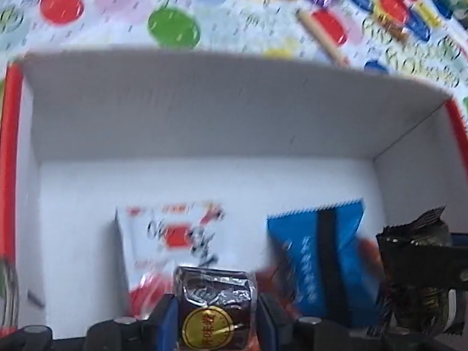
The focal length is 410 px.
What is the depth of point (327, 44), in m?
0.370
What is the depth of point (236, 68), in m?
0.209
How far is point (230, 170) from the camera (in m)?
0.298
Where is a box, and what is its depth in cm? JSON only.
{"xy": [101, 131], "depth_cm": 23.9}
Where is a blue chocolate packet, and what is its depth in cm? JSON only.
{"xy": [327, 283], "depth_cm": 25.4}
